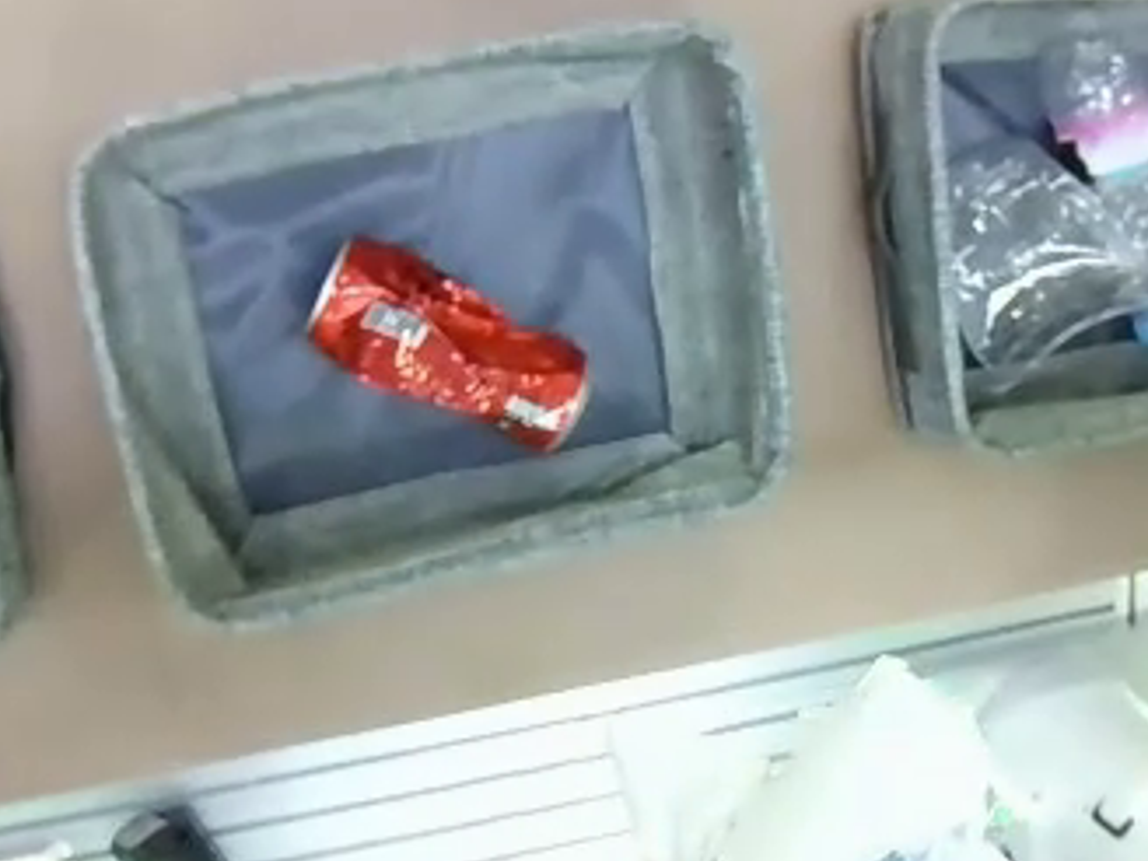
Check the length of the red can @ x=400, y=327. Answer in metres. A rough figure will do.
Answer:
~0.12 m
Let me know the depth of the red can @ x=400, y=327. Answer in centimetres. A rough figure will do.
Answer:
~53 cm
